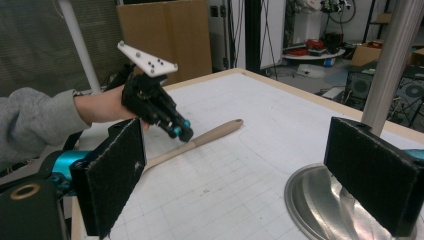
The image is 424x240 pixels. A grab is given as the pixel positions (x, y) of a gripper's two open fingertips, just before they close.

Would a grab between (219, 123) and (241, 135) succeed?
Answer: Yes

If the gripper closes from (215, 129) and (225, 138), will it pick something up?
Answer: Yes

